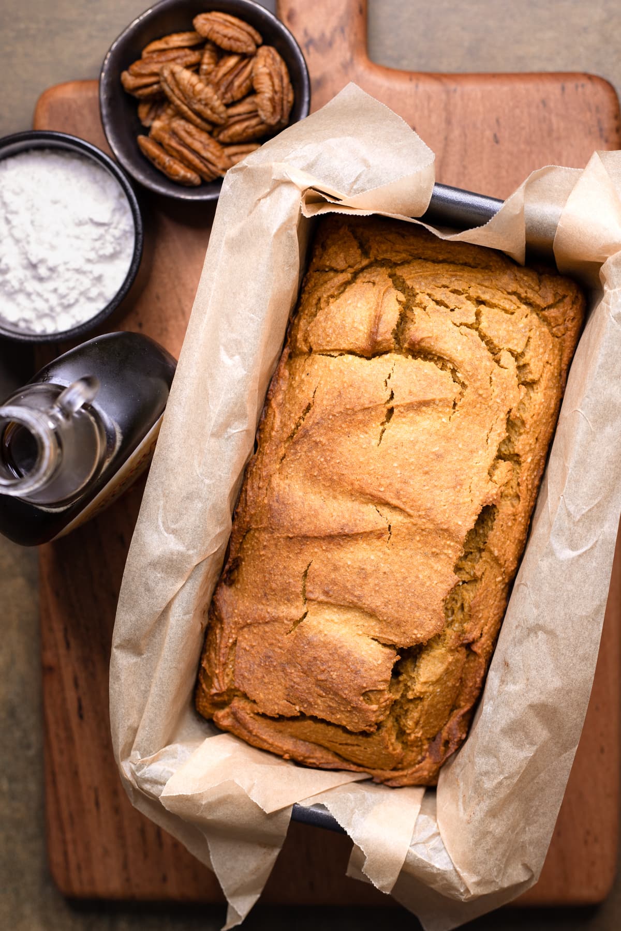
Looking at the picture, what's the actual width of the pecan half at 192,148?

1.5 cm

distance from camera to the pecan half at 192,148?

48.9 cm

